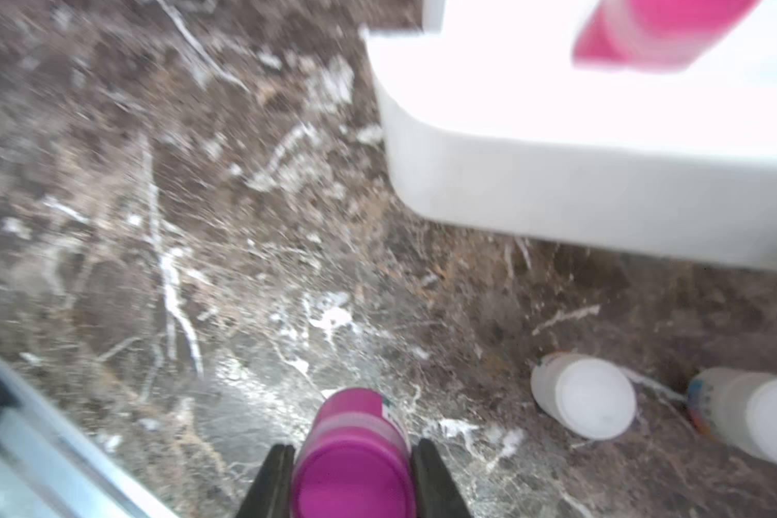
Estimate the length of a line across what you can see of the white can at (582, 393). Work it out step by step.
Physical span ≈ 3.2 cm
Edge pixels: (567, 426), (600, 359)
Apparent span = √((600 - 567)² + (426 - 359)²) = 75 px
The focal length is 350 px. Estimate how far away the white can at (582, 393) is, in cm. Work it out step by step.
Distance = focal length · physical span / apparent span = 350 · 3.2 / 75 = 14.9 cm
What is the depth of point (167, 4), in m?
0.269
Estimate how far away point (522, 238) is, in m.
0.202
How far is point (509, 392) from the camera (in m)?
0.192
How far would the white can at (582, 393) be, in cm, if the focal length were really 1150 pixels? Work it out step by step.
Distance = focal length · physical span / apparent span = 1150 · 3.2 / 75 = 49.1 cm
